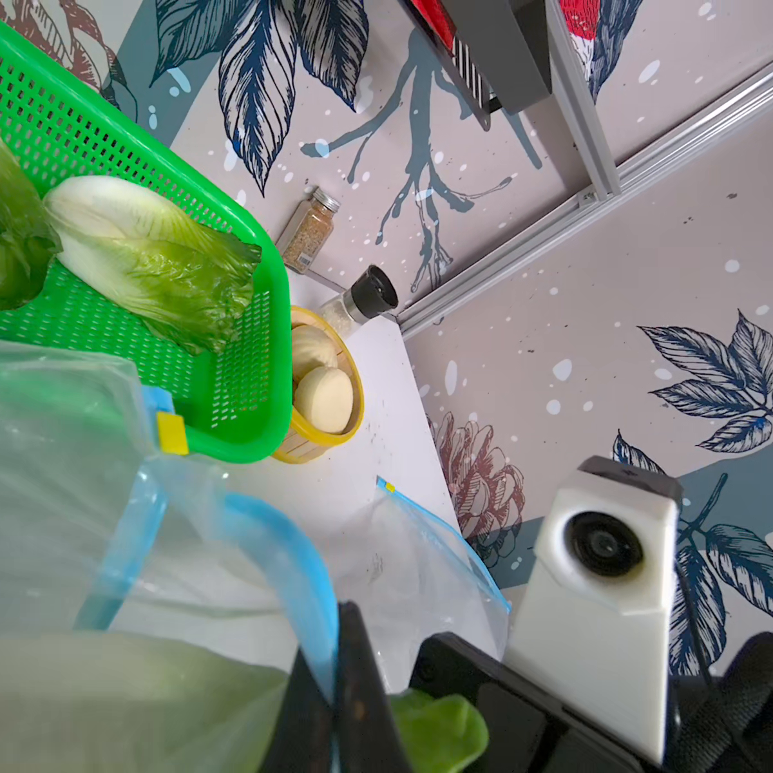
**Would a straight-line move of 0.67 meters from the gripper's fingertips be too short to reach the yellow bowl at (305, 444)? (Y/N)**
N.

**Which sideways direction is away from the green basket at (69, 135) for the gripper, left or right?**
Right.

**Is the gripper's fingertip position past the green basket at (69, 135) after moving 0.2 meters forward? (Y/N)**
N.

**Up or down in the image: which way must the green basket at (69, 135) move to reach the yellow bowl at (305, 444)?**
Down.

